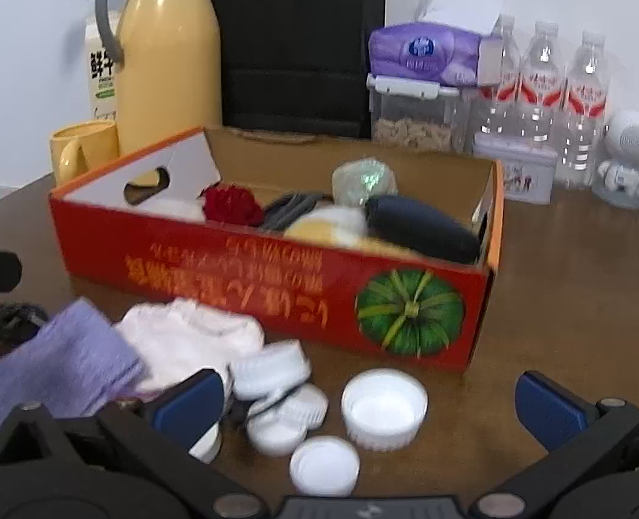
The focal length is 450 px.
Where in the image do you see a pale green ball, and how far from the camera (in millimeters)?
(364,180), 396 millimeters

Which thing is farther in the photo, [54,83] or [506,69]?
[54,83]

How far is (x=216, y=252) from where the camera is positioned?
266 mm

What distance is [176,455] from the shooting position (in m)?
0.070

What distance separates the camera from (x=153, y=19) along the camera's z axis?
1.444 feet

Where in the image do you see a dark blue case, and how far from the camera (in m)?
[422, 229], 0.275 m

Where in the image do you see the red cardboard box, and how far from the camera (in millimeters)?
(310, 291), 254 millimeters

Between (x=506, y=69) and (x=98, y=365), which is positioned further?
(x=506, y=69)

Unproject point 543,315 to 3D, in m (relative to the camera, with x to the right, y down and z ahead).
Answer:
(0.162, 0.041, 0.299)

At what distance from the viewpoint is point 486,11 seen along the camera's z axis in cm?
47.0

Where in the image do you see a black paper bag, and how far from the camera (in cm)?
(298, 31), 53.2 cm

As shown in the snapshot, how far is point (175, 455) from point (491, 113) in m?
0.590

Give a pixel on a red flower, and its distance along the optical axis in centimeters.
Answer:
(233, 205), 35.6 centimeters

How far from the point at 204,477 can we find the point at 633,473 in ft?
0.226

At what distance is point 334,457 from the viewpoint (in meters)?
0.189

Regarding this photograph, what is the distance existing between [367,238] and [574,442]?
22.0cm

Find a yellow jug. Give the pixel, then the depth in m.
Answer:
(168, 55), 0.461 m

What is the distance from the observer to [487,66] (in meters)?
0.458

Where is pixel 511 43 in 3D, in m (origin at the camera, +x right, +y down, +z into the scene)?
(0.249, -0.293, 0.513)

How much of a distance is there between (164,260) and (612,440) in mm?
274

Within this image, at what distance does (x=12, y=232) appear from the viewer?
433 millimetres

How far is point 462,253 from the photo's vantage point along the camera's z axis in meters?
0.270

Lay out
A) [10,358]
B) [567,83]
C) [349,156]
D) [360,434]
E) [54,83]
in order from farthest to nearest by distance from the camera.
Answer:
[54,83] > [567,83] > [349,156] > [10,358] > [360,434]
